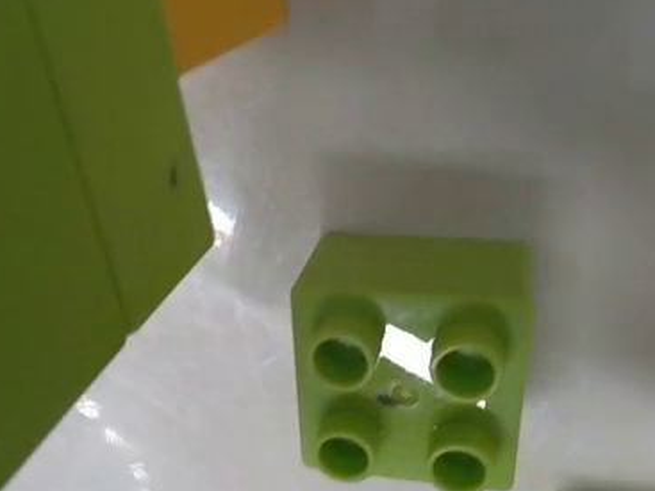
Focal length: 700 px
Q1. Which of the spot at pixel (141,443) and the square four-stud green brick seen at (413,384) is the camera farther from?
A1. The spot at pixel (141,443)

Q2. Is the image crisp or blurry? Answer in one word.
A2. Blurry

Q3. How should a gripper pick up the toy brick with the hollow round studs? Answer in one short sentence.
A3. Grip it firmly by two opposite flat sides.

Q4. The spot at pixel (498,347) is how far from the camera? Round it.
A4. 9 cm

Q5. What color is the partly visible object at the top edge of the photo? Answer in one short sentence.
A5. It is orange.

